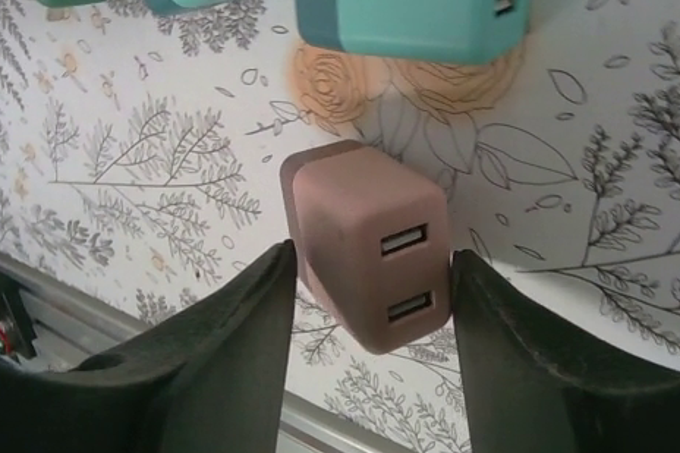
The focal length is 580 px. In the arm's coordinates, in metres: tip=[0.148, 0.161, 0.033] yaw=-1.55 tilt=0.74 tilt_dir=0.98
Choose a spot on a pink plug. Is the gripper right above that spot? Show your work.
Pink plug: pixel (358, 239)
Where the gripper would land: (372, 259)
Error right in the image ≈ 0.011 m, after correcting for the viewing angle (in raw pixels, the point is left of the landing spot)
Error up in the image ≈ 0.020 m
Image right, in the arm's axes = (cos(yaw), sin(yaw)) = (cos(-1.55), sin(-1.55)) = (0.021, -1.000)
Image up, in the arm's axes = (-sin(yaw), cos(yaw)) = (1.000, 0.021)
Move = error right × image right + error up × image up = 0.011 × (0.021, -1.000) + 0.020 × (1.000, 0.021) = (0.020, -0.011) m
Target = tip + move = (0.148, 0.161) + (0.020, -0.011) = (0.168, 0.150) m
Distance to move = √(0.020² + (-0.011)²) = 0.023 m
Lined up (within 0.02 m)? 0.023 ≥ 0.02, so no
